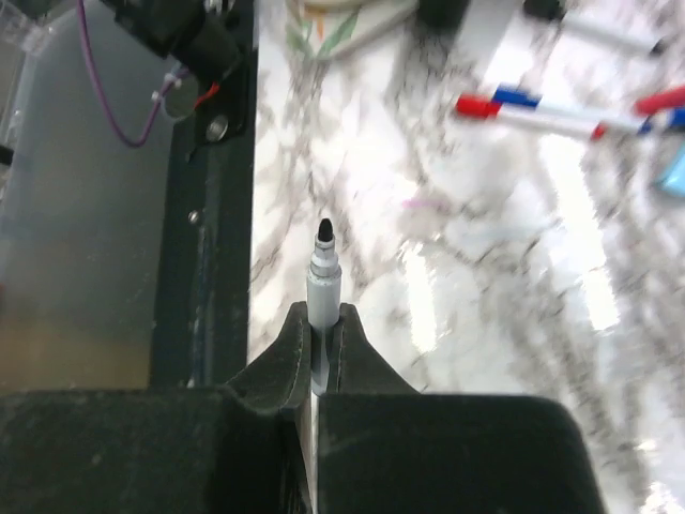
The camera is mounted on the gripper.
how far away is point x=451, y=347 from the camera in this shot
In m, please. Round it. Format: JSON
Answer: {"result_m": 0.29}
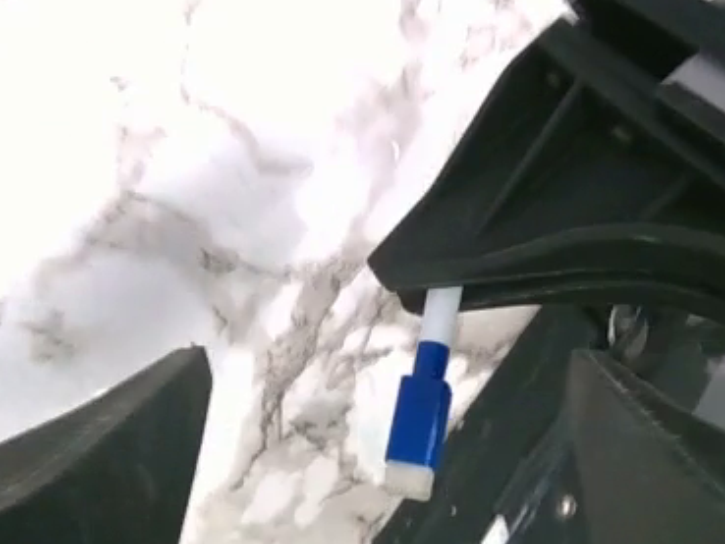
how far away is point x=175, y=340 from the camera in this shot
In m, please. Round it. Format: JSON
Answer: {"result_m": 0.27}
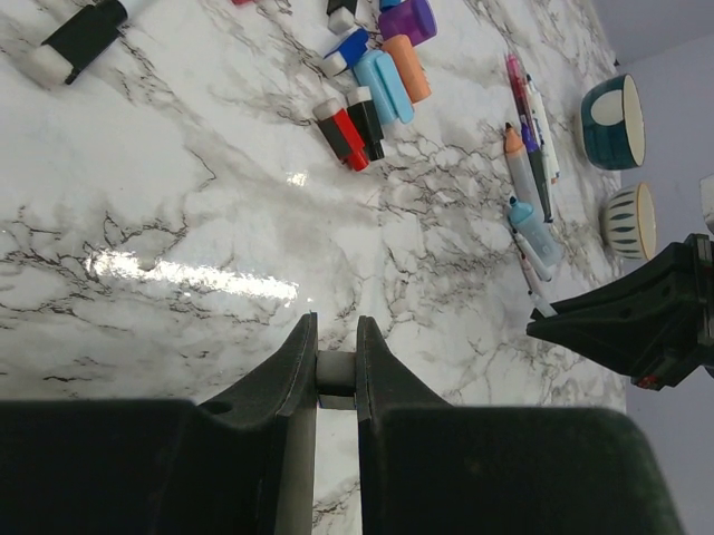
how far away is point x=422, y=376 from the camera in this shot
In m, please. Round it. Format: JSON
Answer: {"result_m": 0.29}
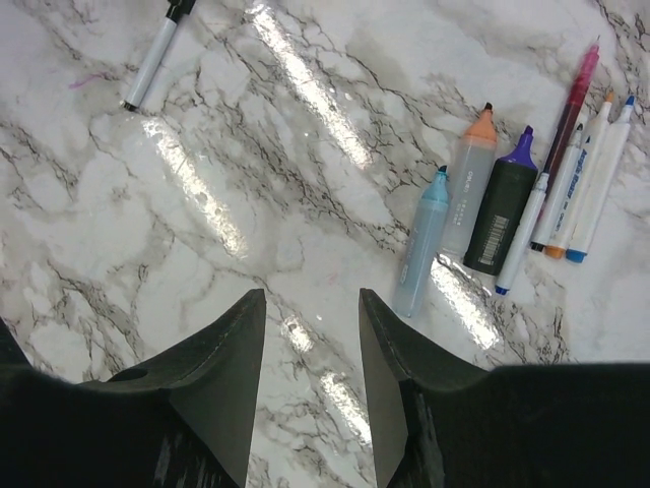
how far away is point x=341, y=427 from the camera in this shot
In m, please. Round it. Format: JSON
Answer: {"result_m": 0.29}
